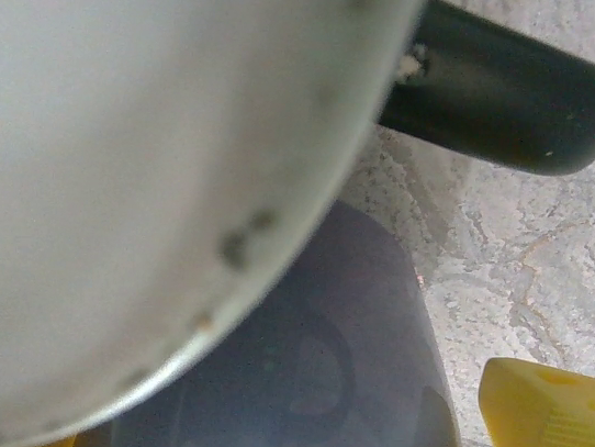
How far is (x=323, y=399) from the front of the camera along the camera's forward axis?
69mm

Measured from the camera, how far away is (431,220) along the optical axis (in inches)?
5.01

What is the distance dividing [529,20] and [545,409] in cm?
8.4

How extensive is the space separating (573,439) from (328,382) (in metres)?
0.038

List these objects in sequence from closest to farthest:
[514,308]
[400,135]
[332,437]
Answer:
[332,437], [400,135], [514,308]

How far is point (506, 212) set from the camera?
125 mm

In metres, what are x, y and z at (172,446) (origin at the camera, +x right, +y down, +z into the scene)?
(-0.018, 0.033, 0.062)

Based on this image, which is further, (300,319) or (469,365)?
(469,365)

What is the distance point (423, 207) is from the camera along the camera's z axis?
12.6cm

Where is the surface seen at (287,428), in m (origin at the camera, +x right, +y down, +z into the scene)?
(-0.002, 0.031, 0.064)

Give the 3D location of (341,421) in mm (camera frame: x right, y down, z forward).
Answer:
(7, 31, 68)

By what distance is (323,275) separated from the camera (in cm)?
9.5

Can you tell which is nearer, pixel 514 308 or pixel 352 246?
pixel 352 246

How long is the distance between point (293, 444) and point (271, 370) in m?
0.012

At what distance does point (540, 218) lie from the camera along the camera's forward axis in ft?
0.410

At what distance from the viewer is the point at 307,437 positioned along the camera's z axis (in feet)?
0.209

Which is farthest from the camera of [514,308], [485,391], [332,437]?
[514,308]

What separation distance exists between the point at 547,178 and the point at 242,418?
103 mm

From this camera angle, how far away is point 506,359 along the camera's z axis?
88 millimetres

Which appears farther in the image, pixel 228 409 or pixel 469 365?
pixel 469 365

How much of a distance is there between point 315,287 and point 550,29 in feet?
0.268

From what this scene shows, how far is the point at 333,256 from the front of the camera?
10.3cm

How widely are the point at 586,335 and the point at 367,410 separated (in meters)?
0.110
